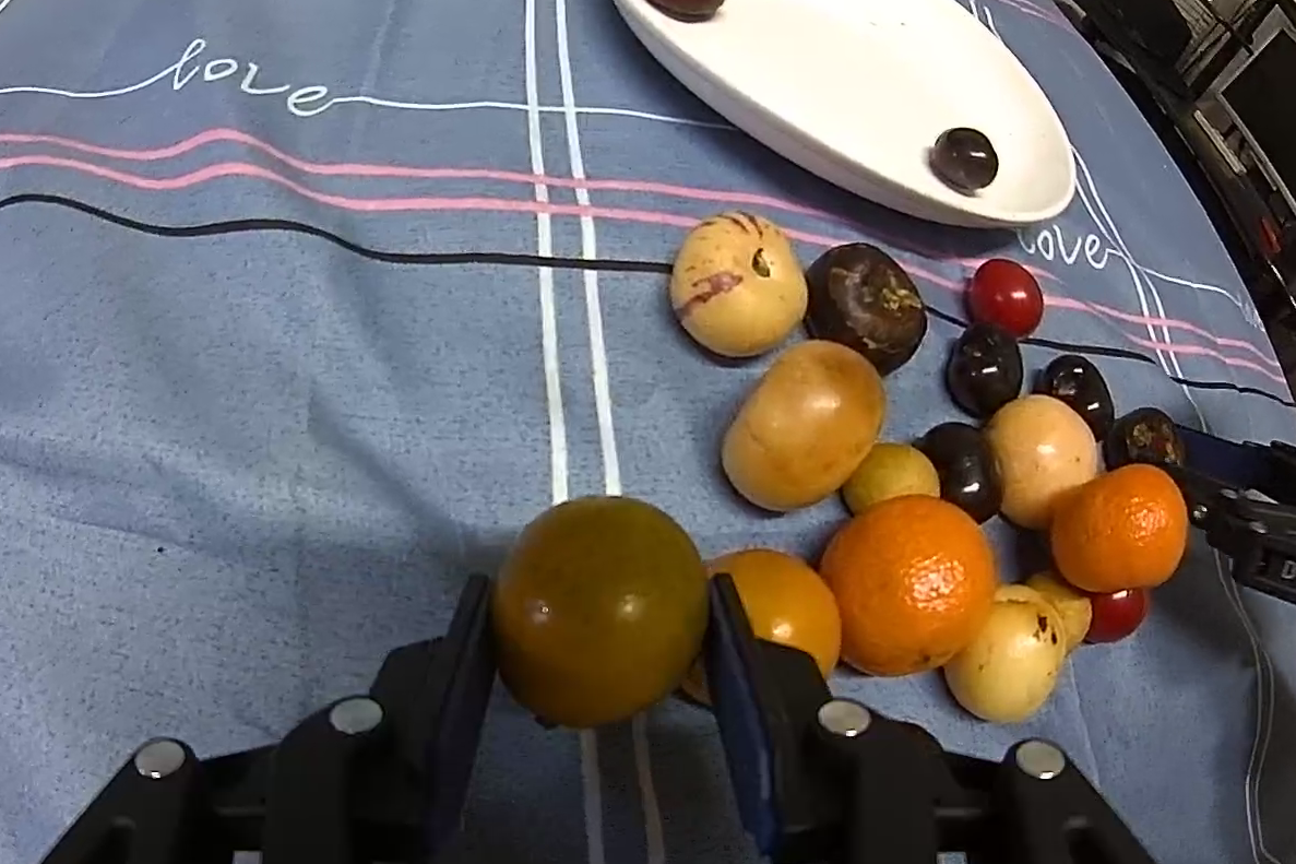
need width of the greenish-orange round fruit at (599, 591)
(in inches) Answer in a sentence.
That'd be about 1.4 in.

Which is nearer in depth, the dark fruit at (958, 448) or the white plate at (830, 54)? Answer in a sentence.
The dark fruit is nearer the lens.

